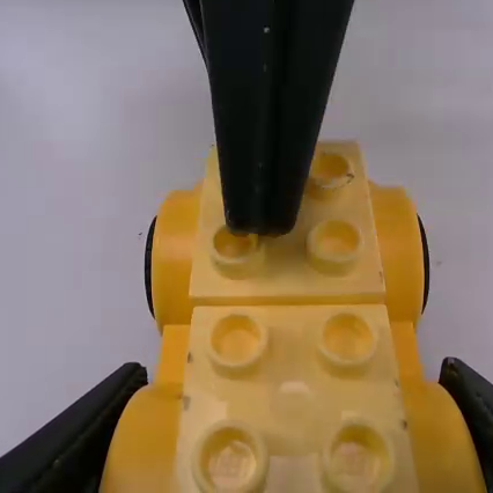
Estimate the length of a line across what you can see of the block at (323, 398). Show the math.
Physical span ≈ 3.2 cm
Endpoints: (183, 398), (403, 398)
Apparent span = 403 − 183 = 220 px
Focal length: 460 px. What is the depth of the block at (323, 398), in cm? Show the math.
Depth = focal length × physical span ÷ apparent span = 460 × 3.2 ÷ 220 = 6.7 cm
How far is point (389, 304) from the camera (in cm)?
9.2
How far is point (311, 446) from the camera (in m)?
0.061
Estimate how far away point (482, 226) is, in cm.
13.5
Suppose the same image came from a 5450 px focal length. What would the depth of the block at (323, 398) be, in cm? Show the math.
Depth = focal length × physical span ÷ apparent span = 5450 × 3.2 ÷ 220 = 79.3 cm
